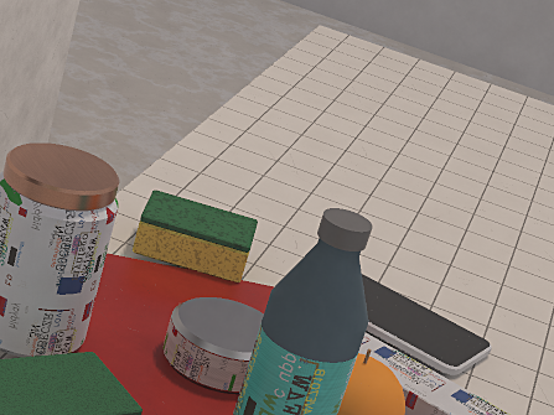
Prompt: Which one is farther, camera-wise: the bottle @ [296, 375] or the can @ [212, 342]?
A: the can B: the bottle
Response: A

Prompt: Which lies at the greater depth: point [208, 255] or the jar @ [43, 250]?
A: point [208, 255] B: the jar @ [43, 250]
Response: A

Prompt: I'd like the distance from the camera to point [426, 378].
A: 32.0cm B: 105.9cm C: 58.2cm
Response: B

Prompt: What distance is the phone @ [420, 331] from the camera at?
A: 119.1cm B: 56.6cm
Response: A

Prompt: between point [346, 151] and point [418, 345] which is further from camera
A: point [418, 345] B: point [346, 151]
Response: B

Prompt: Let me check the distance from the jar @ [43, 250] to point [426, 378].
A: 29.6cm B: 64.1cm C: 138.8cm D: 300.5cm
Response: A

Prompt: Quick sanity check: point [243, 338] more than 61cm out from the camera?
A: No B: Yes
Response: B

